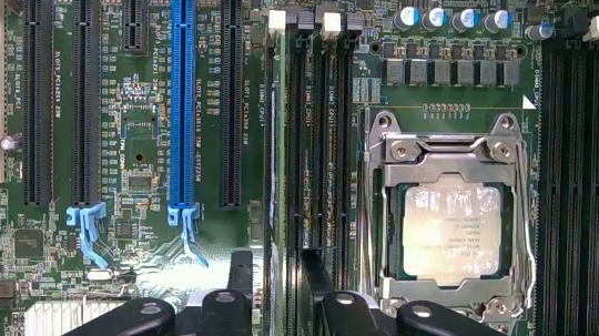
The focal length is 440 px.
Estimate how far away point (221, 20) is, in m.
0.190
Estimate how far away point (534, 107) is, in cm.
19.7
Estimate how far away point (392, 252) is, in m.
0.190
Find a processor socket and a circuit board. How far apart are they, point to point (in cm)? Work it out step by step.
Processor socket: pixel (444, 199), depth ≈ 18.9 cm
Circuit board: pixel (30, 263), depth ≈ 18.9 cm
Gap in the image plane ≈ 18.2 cm
Depth gap = 18.9 - 18.9 = 0.0 cm
Total distance = √(gap in the image plane² + depth gap²) = √(18.2² + 0.0²) = 18.2 cm
